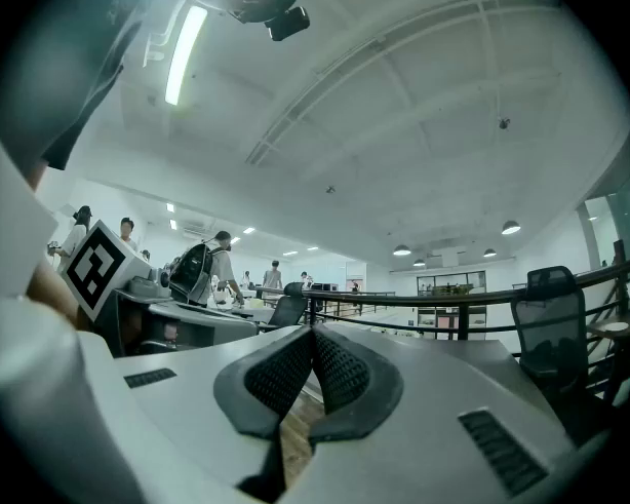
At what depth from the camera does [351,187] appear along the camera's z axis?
3.777 meters

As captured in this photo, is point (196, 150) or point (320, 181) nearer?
point (196, 150)

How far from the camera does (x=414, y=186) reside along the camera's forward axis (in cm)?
336.7

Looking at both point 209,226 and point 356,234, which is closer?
point 356,234

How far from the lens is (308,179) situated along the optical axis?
3.616m

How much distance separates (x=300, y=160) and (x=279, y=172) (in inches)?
22.97

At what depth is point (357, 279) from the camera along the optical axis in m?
5.494

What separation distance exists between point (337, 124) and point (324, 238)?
2.875 metres

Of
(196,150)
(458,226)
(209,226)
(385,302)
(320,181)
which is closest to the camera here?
(385,302)

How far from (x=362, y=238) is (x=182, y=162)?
5473mm

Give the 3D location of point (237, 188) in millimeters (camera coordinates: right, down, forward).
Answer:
(-1606, -1313, 2868)

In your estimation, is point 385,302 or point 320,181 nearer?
point 385,302

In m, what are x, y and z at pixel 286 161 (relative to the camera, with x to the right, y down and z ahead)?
(-0.625, -1.993, 3.088)

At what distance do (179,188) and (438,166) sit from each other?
5.386m

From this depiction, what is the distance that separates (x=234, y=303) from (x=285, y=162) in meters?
2.980

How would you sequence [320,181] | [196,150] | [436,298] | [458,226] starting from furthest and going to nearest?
[458,226] > [320,181] > [196,150] > [436,298]

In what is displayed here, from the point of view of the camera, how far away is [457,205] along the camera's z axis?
3574mm

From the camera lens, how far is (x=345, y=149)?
2.706 m

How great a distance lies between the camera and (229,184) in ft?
9.044

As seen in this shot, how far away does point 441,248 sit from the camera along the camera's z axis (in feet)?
17.232

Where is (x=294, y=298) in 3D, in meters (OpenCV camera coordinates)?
(-0.233, 0.540, 1.760)

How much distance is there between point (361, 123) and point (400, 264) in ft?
18.892

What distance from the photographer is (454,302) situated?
811mm
